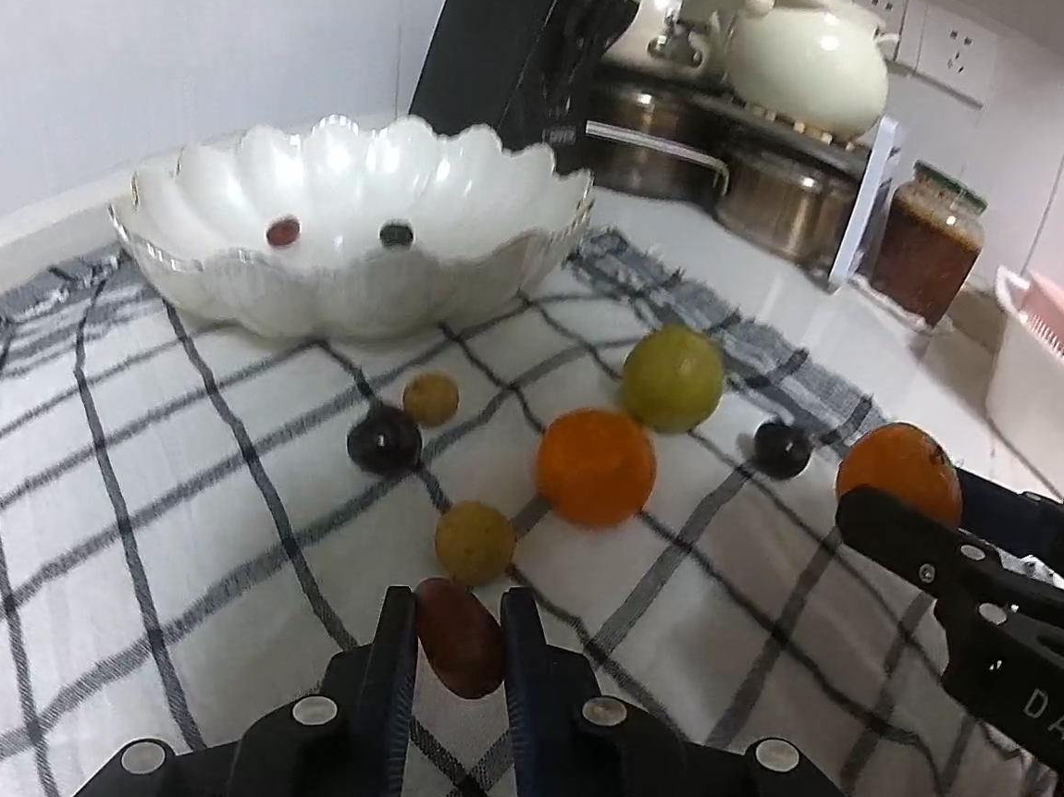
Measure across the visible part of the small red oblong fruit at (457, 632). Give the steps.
Real size ≈ 2.8 cm
Endpoints: (428, 579), (491, 693)
Apparent size = √((491 - 428)² + (693 - 579)²) = 130 px
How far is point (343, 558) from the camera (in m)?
0.192
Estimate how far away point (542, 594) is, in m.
0.187
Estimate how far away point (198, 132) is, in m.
0.375
